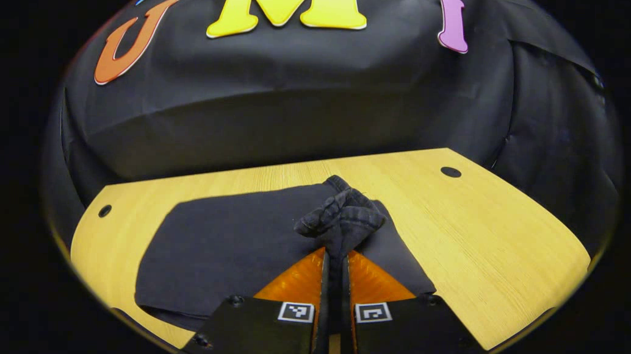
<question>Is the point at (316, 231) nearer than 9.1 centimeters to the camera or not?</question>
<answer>No</answer>
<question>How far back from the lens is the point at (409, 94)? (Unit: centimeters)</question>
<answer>The depth is 42.1 centimeters.</answer>
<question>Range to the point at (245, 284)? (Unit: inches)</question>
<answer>I'd say 6.6 inches.</answer>
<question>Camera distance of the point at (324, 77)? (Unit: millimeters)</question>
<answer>357 millimeters.</answer>
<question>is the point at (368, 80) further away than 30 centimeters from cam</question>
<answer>Yes</answer>
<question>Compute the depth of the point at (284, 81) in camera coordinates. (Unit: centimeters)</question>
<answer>Its depth is about 34.6 centimeters.</answer>
